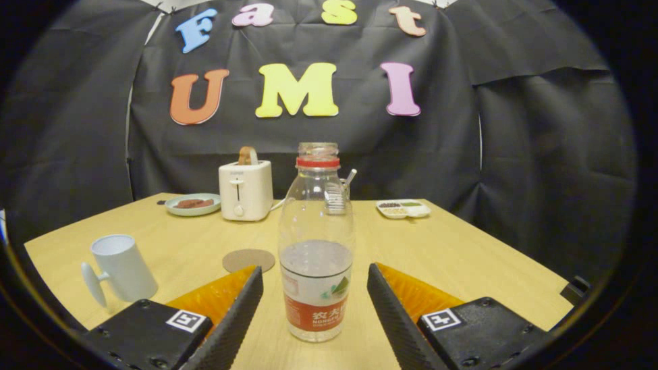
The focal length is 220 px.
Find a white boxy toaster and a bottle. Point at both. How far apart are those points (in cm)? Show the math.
White boxy toaster: at (243, 178), depth ≈ 55.0 cm
Bottle: at (315, 229), depth ≈ 16.0 cm
Difference across the image ≈ 19.1 cm
Depth difference = 55.0 - 16.0 = 39.0 cm
Total distance = sqrt(difference across the image^2 + depth difference^2) = sqrt(19.1^2 + 39.0^2) = 43.4 cm
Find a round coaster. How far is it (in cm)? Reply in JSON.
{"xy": [243, 258], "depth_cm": 38.2}
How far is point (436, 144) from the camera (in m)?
0.856
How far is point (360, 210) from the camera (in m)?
0.609
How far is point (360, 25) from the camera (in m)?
0.833
